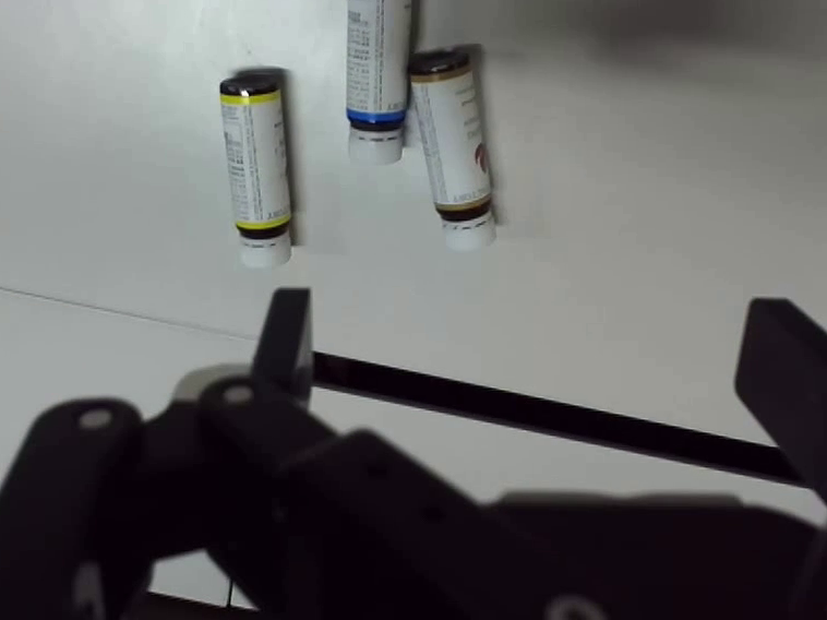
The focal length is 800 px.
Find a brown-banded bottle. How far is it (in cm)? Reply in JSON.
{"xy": [456, 140], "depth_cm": 30.8}
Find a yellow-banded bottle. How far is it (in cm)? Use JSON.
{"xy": [256, 158], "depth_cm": 31.9}
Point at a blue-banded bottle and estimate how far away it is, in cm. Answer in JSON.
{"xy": [380, 47], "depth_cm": 29.7}
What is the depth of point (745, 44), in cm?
30.5
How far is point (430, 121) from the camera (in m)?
0.31
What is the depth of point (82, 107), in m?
0.34
